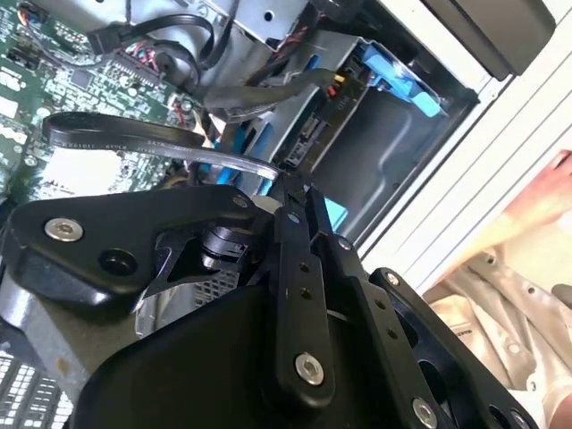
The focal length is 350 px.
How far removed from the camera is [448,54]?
155 millimetres

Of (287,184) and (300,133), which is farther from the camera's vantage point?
(300,133)

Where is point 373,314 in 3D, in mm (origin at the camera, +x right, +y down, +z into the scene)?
(21, 24, 84)

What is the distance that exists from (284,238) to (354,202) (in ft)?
0.43

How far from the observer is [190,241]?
0.10m

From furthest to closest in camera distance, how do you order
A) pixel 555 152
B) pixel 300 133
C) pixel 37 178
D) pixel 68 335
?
pixel 555 152 → pixel 37 178 → pixel 300 133 → pixel 68 335

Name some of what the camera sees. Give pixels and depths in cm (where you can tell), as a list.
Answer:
- connector port (313, 133): 17.7 cm
- flat black disk wire (117, 135)

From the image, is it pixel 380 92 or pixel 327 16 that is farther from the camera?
pixel 380 92

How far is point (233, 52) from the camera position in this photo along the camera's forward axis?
0.28m

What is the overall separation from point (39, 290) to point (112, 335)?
1.6 cm

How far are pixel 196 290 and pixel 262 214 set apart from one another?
0.12 m

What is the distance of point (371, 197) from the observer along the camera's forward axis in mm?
217

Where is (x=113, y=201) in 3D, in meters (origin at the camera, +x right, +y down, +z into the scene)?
(-0.041, -0.003, 0.083)

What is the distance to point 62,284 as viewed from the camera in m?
0.06

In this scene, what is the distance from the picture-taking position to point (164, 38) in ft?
0.84

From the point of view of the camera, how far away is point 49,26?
0.772 feet

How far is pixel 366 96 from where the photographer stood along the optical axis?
0.26m

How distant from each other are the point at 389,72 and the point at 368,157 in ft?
0.26
